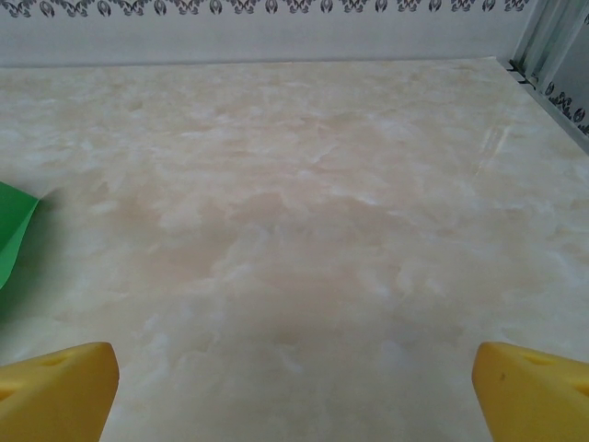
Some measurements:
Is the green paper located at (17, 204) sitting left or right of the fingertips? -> left
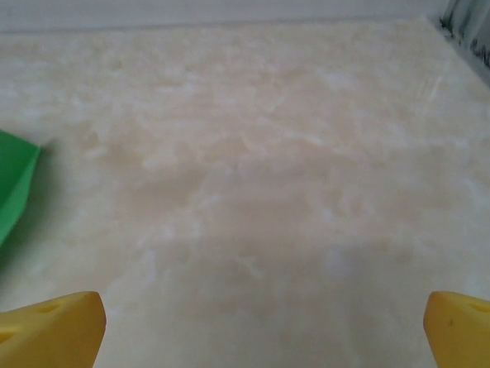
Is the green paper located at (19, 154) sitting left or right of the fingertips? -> left
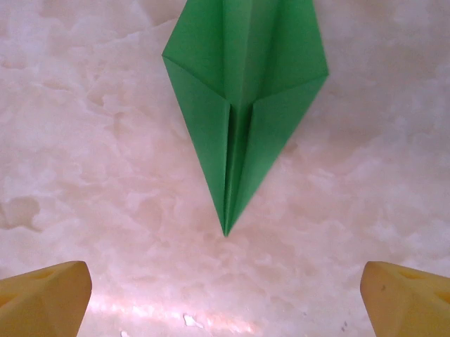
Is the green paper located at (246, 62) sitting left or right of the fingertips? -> right
